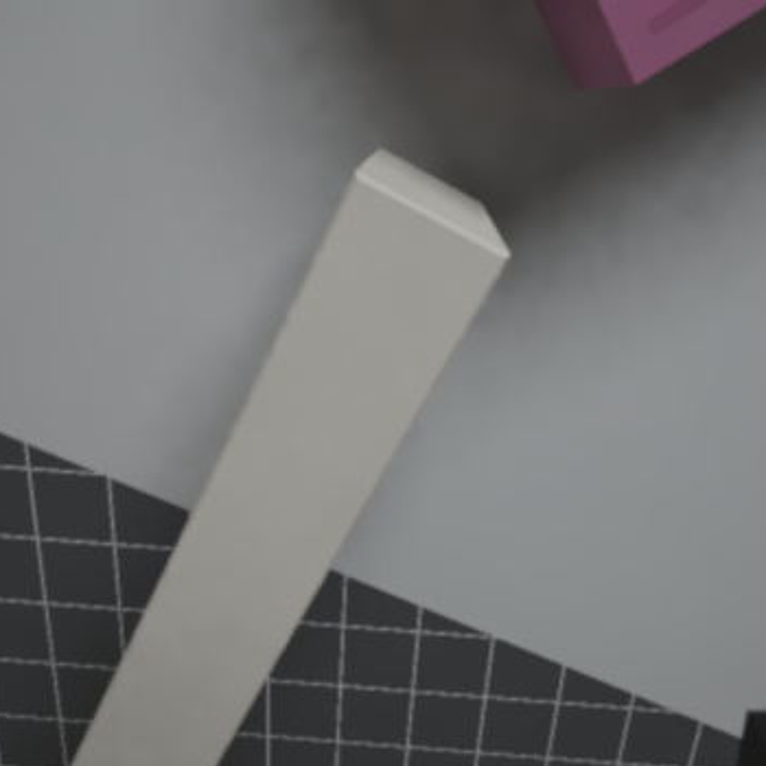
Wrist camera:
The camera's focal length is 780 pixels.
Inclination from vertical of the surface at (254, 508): 90 deg
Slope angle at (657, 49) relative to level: 0 deg
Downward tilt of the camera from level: 71 deg
